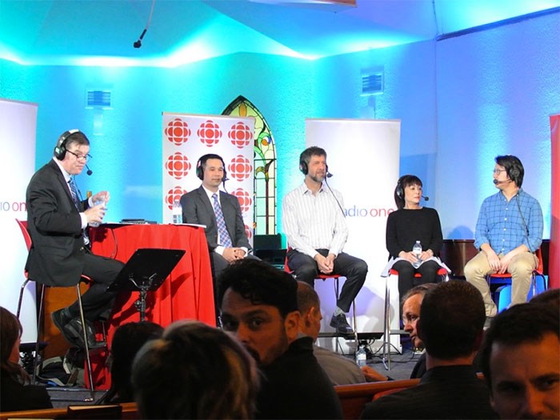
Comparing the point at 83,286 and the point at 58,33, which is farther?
the point at 58,33

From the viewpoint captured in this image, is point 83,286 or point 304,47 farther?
point 304,47

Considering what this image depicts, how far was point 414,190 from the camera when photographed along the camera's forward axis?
6.65 m

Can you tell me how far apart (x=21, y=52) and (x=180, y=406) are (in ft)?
30.5

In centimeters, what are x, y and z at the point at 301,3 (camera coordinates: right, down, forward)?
(17, -168, 624)

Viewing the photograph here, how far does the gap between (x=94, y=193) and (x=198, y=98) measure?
5.93 ft

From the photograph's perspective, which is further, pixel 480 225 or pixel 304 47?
pixel 304 47

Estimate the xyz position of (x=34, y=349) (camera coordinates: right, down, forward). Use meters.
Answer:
(-1.94, 1.10, 6.05)

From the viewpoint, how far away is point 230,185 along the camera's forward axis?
7.48 meters

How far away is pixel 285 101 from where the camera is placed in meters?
9.81

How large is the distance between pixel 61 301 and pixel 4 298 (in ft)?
1.42

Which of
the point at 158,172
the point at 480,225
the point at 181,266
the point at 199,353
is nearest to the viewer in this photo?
the point at 199,353

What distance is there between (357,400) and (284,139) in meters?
7.50

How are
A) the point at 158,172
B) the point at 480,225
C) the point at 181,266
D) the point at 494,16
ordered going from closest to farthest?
the point at 181,266 < the point at 480,225 < the point at 494,16 < the point at 158,172

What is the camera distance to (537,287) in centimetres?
699

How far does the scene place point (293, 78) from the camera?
32.2ft

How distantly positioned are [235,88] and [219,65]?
39 centimetres

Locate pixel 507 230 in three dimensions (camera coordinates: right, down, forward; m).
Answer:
(1.91, 0.17, 6.41)

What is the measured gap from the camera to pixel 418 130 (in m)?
8.71

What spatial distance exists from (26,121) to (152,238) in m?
1.85

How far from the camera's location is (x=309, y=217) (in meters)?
6.48

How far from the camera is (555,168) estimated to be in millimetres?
6711

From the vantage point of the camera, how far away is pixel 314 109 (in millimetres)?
9672
